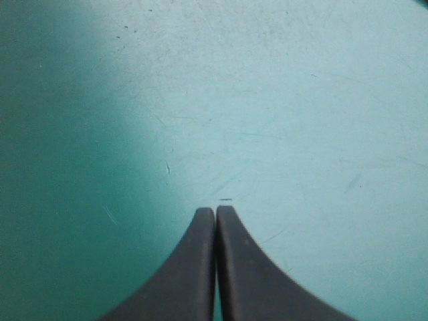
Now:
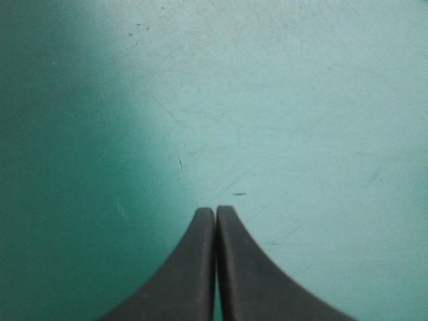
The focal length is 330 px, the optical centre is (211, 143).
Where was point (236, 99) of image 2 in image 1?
[223, 105]
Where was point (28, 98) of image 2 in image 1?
[15, 102]
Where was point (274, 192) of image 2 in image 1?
[258, 198]
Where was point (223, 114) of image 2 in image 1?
[210, 120]
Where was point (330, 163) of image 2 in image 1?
[312, 169]
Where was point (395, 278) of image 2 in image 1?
[370, 280]
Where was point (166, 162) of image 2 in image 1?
[154, 167]
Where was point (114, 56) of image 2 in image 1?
[101, 59]
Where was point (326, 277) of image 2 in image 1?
[305, 279]
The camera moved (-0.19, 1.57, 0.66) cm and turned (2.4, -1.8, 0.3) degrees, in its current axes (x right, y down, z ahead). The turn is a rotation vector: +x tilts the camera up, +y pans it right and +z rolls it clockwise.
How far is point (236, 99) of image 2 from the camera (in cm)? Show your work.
In image 1: (223, 105)
Lens distortion: small
Without the rotation = (223, 105) rotated by (-2.4, 1.8, -0.3) degrees = (233, 119)
Parallax in y = 119 - 99 = 20 px
Pixels from centre = 119 - 143 = -24 px
Depth = (focal length × move down - pixels from centre × move ahead) / parallax = (330 × 1.57 - (-24) × 0.66) / 20 = (518.1 - (-15.84)) / 20 = 533.94 / 20 = 26.7 cm
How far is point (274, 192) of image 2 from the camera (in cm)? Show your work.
In image 1: (258, 198)
Lens distortion: small
Without the rotation = (258, 198) rotated by (-2.4, 1.8, -0.3) degrees = (269, 212)
Parallax in y = 212 - 192 = 20 px
Pixels from centre = 212 - 143 = 69 px
Depth = (focal length × move down - pixels from centre × move ahead) / parallax = (330 × 1.57 - 69 × 0.66) / 20 = (518.1 - 45.54) / 20 = 472.56 / 20 = 23.6 cm
